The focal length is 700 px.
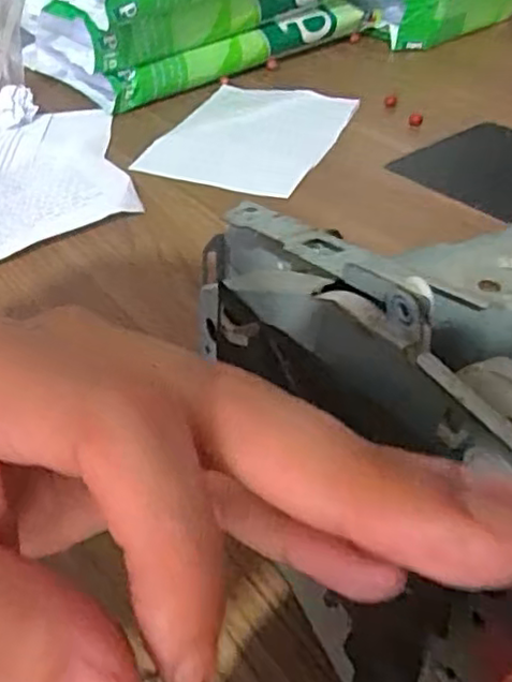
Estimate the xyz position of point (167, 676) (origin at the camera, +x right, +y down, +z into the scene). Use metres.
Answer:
(-0.014, 0.049, 0.113)

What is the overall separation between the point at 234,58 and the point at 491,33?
0.335 meters

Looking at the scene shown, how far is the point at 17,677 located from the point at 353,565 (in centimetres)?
6.2

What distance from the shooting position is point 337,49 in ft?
2.723

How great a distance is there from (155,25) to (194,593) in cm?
63.6

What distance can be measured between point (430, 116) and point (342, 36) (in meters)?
0.236

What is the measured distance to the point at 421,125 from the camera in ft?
2.175

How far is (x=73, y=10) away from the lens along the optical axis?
62.6 centimetres

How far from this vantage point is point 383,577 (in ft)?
0.456

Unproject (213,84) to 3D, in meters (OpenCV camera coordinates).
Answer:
(-0.047, -0.277, 0.726)

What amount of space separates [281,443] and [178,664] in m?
0.036

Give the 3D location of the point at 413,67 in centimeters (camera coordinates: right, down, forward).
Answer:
(17.0, -30.9, 79.3)

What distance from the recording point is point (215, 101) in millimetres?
708

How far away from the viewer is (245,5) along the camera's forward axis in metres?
0.685

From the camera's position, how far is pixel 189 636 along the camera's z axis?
0.369ft

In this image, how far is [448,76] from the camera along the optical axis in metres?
0.737

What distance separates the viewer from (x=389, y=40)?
32.82 inches
